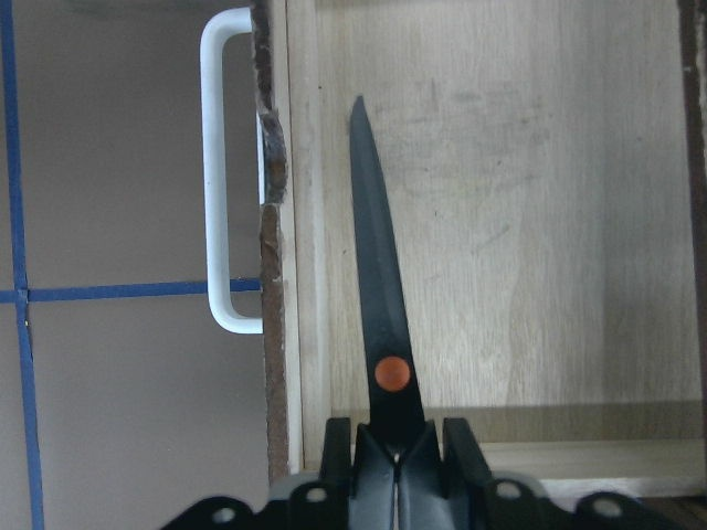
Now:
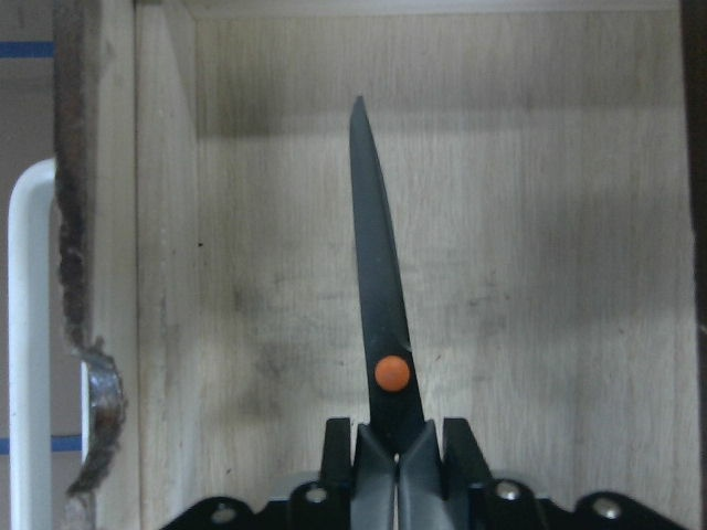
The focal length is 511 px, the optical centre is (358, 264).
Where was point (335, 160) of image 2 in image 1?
[418, 20]
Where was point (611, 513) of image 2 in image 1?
on the gripper
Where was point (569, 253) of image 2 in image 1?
[597, 81]
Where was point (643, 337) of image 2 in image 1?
[657, 142]
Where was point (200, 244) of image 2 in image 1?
[320, 87]
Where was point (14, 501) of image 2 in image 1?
[208, 246]
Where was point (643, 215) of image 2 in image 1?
[654, 50]
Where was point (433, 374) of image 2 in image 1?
[495, 175]
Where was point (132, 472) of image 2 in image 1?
[292, 214]
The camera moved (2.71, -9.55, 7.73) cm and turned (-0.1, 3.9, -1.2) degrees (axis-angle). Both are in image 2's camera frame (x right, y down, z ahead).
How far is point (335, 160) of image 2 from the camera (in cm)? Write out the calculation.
Same point in image 1: (418, 20)
Lens distortion: small
With the camera's turn undone = (418, 20) rotated by (0.1, -3.9, 1.2) degrees = (388, 21)
Disparity in y = 21 - 160 = -139 px
Pixels from centre = 21 - 264 = -243 px
Depth = (focal length × move down - pixels from centre × move ahead) / disparity = (511 × (-9.55) - (-243) × 7.73) / (-139) = (-4880.05 - (-1878.39)) / (-139) = -3001.66 / (-139) = 21.6 cm
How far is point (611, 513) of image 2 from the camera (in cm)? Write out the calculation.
Same point in image 1: it moves with the camera, so can't triangulate
Depth ≈ 10.2 cm
